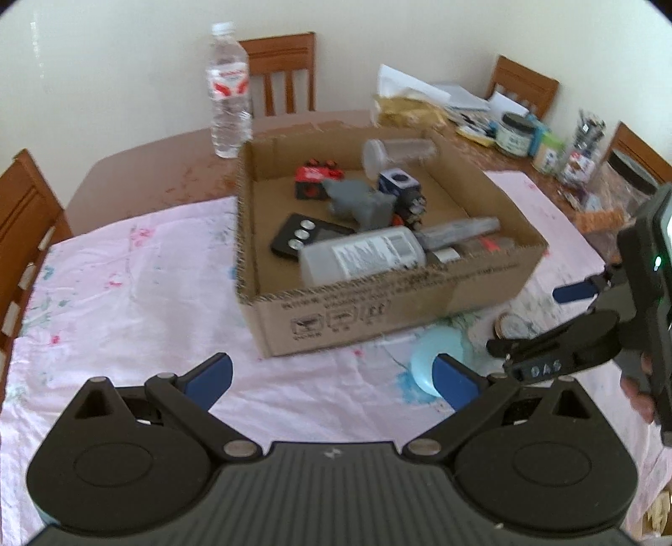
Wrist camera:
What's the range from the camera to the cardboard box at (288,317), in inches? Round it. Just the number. 8
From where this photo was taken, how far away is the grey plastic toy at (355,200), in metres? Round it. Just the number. 0.29
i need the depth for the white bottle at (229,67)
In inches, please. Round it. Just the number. 14
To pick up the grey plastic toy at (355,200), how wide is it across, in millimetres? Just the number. 40
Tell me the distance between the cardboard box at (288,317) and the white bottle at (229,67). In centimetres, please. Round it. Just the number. 37
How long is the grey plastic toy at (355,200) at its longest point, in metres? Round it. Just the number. 0.07
